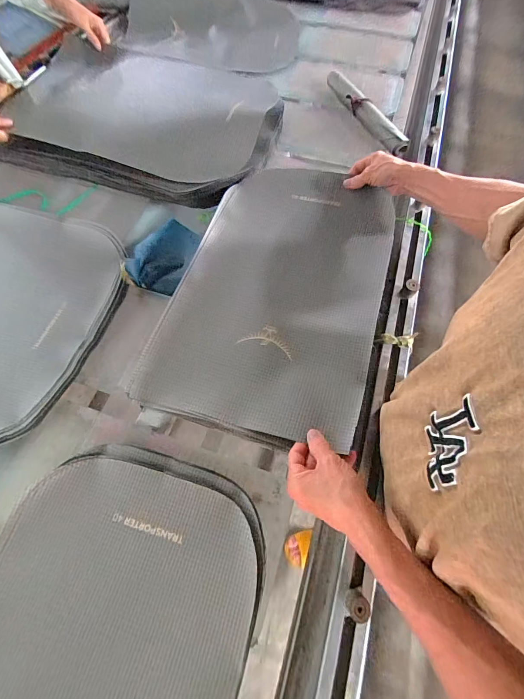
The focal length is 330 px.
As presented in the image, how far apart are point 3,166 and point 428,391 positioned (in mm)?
1030

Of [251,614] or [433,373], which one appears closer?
[433,373]

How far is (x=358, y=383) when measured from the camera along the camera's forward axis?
47.7 cm

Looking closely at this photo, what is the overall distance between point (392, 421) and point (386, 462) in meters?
0.047

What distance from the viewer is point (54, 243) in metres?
0.658

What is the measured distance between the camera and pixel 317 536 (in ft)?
1.564

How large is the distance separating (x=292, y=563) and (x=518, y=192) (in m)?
1.109

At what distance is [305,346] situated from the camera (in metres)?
0.516

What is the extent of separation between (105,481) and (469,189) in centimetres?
66.6

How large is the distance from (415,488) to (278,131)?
2.499ft

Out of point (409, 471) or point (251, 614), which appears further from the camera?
point (251, 614)

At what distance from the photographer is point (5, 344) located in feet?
1.961

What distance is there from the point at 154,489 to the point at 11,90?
1085mm

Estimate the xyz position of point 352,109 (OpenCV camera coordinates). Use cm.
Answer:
(23.2, -61.5, 74.2)

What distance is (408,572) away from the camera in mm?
320

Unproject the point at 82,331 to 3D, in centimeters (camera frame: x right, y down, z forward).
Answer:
(-31.1, -3.9, 59.4)

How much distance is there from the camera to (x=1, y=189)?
772 mm

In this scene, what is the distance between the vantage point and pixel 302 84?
2.902ft

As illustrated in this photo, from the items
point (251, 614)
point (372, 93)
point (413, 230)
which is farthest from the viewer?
point (372, 93)

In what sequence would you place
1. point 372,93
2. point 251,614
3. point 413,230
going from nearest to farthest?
point 251,614 → point 413,230 → point 372,93

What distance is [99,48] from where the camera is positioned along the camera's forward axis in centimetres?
84.8

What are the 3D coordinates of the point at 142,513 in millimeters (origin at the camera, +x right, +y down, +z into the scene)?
(-154, 209, 474)

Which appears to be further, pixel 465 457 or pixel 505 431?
pixel 465 457
